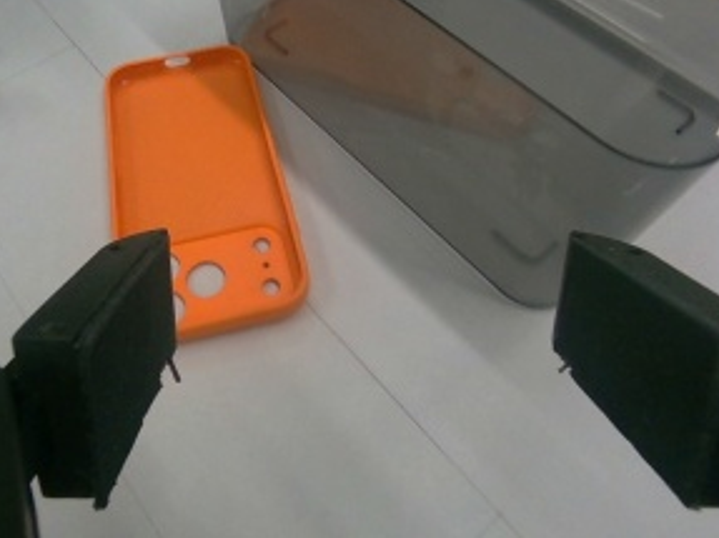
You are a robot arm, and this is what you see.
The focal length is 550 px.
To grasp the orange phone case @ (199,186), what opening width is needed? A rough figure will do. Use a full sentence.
The span of the orange phone case @ (199,186) from edge to edge is 8 centimeters.
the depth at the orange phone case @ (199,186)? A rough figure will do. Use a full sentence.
From the lens, the orange phone case @ (199,186) is about 25 centimeters away.
